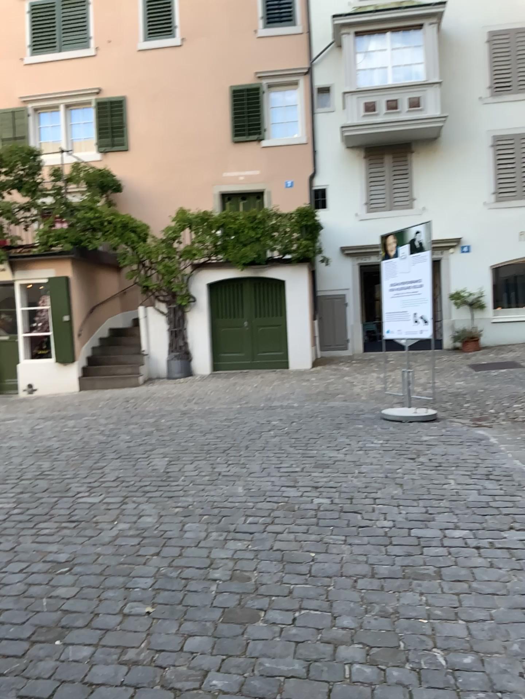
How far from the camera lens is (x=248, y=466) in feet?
16.1

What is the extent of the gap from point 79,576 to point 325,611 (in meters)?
1.30

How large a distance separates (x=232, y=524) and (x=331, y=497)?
80cm

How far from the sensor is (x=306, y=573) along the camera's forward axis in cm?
293

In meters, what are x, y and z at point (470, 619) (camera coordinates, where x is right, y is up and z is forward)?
(0.88, -1.18, 2.46)

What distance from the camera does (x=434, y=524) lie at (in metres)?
3.50

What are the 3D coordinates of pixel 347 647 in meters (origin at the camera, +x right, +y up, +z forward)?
(0.34, -1.20, 2.29)

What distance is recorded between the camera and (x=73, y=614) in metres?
2.62

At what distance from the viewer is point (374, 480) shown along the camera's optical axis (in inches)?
172

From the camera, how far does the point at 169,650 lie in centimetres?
233

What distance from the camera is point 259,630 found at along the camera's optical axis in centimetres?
244

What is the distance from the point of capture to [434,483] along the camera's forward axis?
13.9 ft

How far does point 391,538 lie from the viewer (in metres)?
3.34

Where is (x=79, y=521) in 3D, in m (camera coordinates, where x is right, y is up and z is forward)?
(-1.19, -1.17, 3.80)
